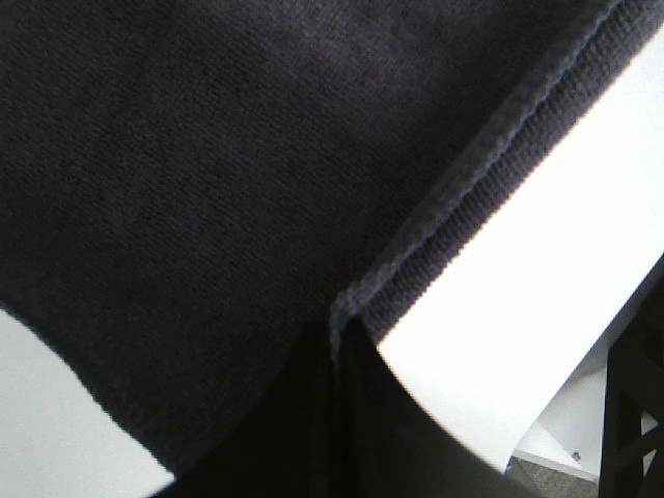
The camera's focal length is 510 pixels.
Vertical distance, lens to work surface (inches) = 6.1
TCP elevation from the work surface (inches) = 2.3
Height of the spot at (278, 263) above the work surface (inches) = 1.7
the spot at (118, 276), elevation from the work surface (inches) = 1.1
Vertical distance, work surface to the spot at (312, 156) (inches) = 1.5
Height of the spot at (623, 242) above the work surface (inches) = 0.0
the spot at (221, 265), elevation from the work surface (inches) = 1.5
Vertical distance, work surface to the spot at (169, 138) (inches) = 1.0
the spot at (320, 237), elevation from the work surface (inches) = 1.8
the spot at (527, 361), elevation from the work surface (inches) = 0.0
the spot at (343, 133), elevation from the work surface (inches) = 1.5
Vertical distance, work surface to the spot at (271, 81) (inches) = 1.2
